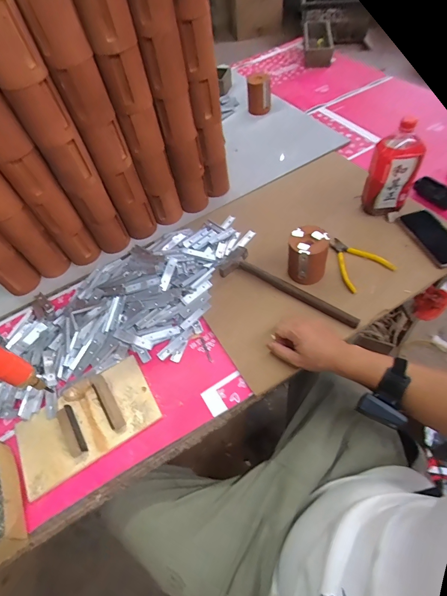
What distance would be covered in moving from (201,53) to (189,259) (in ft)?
1.276

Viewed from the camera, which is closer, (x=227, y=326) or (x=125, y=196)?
(x=227, y=326)

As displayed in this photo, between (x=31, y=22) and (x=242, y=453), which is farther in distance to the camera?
(x=242, y=453)

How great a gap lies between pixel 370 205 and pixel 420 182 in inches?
5.61

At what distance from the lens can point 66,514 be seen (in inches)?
20.27

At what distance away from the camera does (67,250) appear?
2.473ft

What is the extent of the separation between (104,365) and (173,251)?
28.6 cm

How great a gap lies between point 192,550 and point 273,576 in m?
0.131

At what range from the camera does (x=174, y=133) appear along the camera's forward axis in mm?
671

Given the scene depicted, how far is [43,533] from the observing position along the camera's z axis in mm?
506

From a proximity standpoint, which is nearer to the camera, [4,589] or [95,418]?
[95,418]

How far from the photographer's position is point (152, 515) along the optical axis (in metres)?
0.535

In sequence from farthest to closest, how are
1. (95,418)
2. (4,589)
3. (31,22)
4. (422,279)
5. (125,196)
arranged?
(4,589)
(125,196)
(422,279)
(95,418)
(31,22)

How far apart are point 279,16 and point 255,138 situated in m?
1.829

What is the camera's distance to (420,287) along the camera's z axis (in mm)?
645

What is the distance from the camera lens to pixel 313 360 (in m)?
0.554

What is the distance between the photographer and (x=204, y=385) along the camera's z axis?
0.603 metres

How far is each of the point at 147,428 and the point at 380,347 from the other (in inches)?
31.32

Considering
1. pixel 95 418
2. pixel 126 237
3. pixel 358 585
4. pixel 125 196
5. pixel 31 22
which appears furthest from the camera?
pixel 126 237

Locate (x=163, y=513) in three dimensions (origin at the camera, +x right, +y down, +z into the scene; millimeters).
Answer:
(-100, 361, 539)

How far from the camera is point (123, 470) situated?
53.4 centimetres

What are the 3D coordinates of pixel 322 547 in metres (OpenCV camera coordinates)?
(0.123, 0.309, 0.398)

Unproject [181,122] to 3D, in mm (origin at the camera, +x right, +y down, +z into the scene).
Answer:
(-87, -360, 660)
